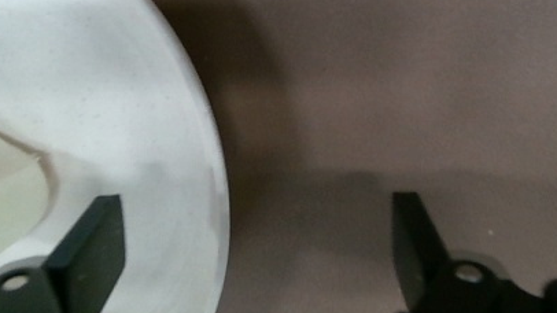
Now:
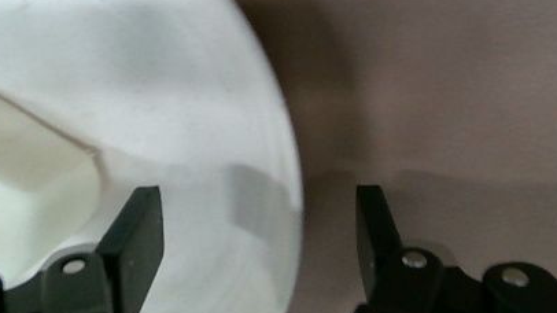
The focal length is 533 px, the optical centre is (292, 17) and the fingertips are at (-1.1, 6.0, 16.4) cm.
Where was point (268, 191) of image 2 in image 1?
[203, 190]
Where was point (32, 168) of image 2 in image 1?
out of view
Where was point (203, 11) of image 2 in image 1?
[139, 22]
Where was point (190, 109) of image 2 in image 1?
[131, 114]
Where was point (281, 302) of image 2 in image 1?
[214, 297]
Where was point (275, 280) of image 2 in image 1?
[210, 276]
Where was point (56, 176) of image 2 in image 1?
[4, 181]
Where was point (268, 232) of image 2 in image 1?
[203, 231]
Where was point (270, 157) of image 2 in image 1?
[204, 158]
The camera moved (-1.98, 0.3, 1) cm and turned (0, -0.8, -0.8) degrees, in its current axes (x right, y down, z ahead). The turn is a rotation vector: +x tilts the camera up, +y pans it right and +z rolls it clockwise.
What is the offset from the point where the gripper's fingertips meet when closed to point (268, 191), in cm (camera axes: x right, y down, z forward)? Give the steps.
Same point in image 1: (203, 190)
Lens distortion: small
With the camera's turn undone = (203, 190) rotated by (0, 0.8, 0.8) degrees = (208, 188)
Shift in x = 208 - 268 = -60 px
Pixels from centre = 208 - 292 = -84 px
Depth = (focal length * move right - pixels from centre * move ahead) / shift = (533 * (-1.98) - (-84) * 1) / (-60) = (-1055.34 - (-84)) / (-60) = -971.34 / (-60) = 16.2 cm
Right of the camera = (x - centre x) * depth / focal length = (268 - 292) * 16.2 / 533 = -0.7 cm
Down from the camera = (y - centre y) * depth / focal length = (191 - 17) * 16.2 / 533 = 5.3 cm
From the fingertips = (right, down, depth) - fingertips = (-0.7, 5.3, 16.2) - (-1.1, 6.0, 16.4) = (0.4, -0.7, -0.2) cm
Between the fingers? yes
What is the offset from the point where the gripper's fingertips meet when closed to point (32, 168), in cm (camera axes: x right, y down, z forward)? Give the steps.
Same point in image 1: out of view, so can't triangulate
Depth: about 17.0 cm
Right of the camera = (x - centre x) * depth / focal length = (32 - 292) * 17.0 / 533 = -8.3 cm
Down from the camera = (y - centre y) * depth / focal length = (168 - 17) * 17.0 / 533 = 4.8 cm
From the fingertips = (right, down, depth) - fingertips = (-8.3, 4.8, 17.0) - (-1.1, 6.0, 16.4) = (-7.2, -1.2, 0.6) cm
Between the fingers? no
